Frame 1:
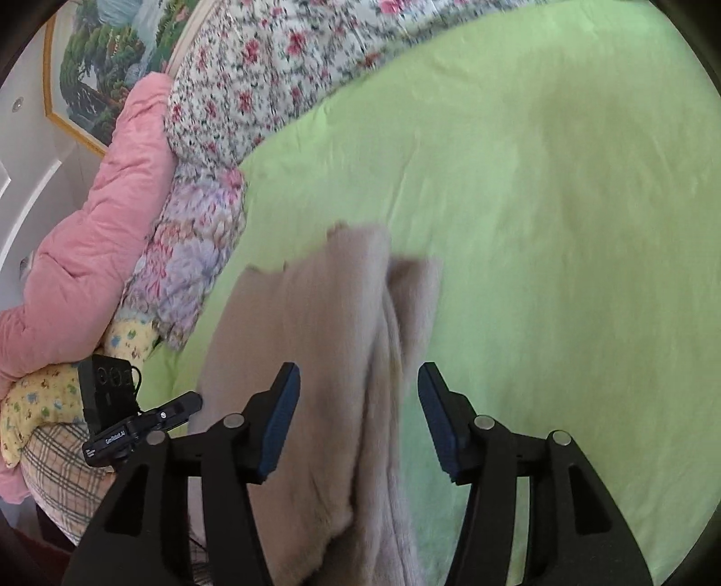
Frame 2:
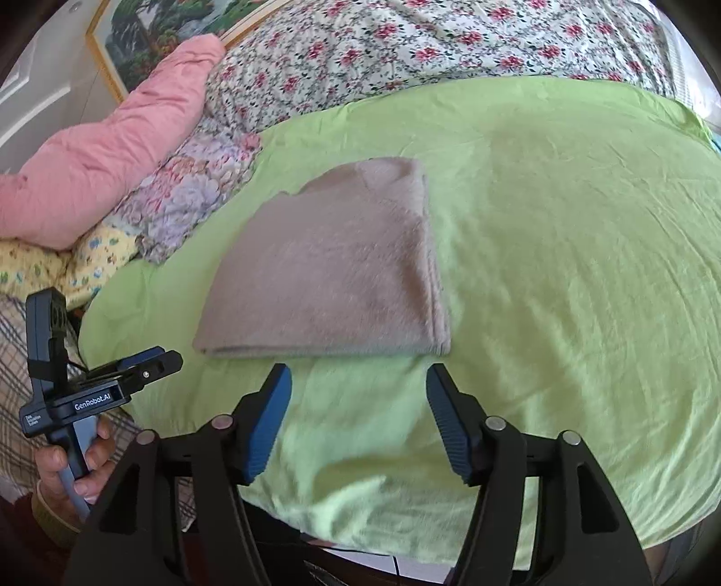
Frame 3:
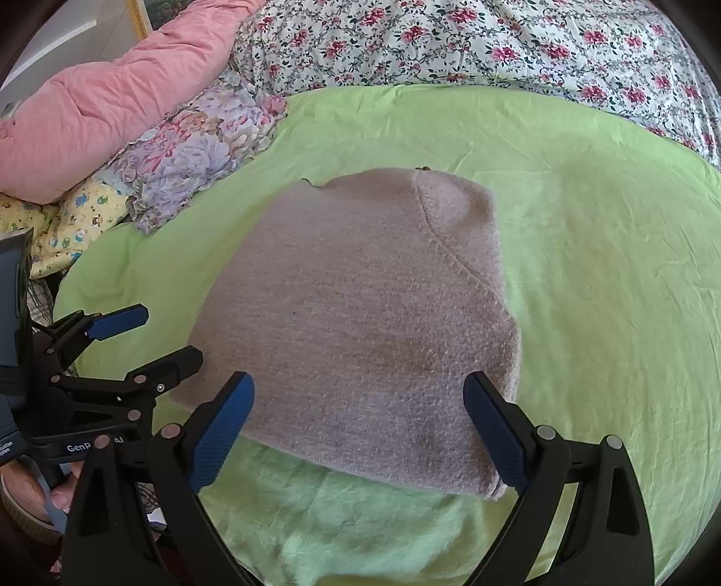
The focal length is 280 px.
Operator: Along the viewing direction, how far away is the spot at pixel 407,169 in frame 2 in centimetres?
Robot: The depth is 29.2 cm.
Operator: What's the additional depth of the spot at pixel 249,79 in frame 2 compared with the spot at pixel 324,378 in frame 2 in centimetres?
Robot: Around 32.9 cm deeper.
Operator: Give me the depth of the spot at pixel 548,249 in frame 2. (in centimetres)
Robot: 18.7 cm from the camera.
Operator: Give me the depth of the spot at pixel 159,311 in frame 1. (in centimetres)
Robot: Somewhere near 53.1 cm.
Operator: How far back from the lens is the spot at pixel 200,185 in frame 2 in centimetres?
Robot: Around 58.9 cm.
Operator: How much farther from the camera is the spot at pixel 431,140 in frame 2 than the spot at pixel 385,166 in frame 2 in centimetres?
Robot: Roughly 10.9 cm.
